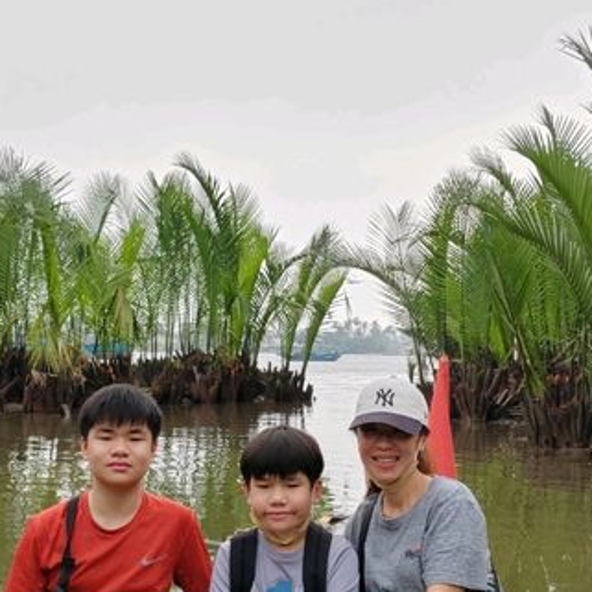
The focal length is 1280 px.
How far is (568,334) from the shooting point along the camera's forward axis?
14.2 m

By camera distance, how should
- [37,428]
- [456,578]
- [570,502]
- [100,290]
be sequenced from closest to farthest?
[456,578]
[570,502]
[37,428]
[100,290]

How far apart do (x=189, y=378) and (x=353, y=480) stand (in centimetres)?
1069

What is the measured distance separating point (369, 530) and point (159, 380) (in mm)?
17389

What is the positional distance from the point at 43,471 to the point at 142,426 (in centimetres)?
769

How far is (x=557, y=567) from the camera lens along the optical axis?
669 cm

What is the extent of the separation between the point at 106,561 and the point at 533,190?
11914 mm

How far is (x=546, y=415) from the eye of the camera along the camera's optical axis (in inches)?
547

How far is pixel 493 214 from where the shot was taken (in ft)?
39.8

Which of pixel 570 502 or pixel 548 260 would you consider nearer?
pixel 570 502

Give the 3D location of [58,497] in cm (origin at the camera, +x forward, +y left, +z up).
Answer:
(880, 165, -140)

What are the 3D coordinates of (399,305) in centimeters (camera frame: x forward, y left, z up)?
(1958, -157, -14)

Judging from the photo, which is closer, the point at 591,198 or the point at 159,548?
the point at 159,548

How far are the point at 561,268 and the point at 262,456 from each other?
8.65 metres

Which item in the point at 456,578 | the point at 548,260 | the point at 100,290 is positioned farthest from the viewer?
the point at 100,290

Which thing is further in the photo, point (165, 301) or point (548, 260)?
point (165, 301)

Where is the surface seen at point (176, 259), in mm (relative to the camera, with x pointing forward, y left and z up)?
(20762, 1947, 597)

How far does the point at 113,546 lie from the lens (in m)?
3.06

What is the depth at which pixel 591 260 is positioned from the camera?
1063cm

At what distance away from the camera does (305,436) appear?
2881 mm

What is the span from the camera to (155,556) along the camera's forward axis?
3.07 m

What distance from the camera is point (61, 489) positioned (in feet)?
30.2

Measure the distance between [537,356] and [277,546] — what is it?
42.4 ft
